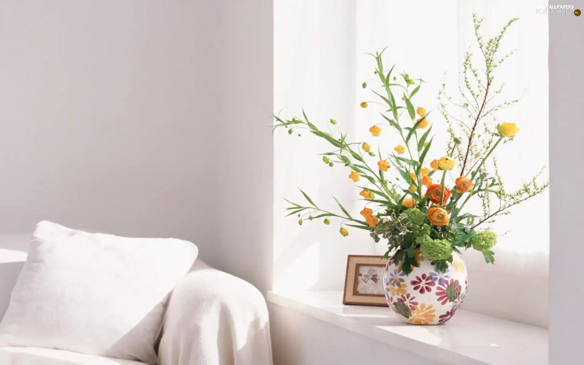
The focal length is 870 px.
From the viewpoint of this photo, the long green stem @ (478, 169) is 191 cm away.
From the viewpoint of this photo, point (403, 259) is 193 cm away.
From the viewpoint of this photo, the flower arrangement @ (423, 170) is 198 cm away.
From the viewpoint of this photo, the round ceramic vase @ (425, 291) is 191 cm away.
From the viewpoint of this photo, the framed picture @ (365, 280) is 225 cm away.
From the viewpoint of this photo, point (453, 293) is 192 cm away.
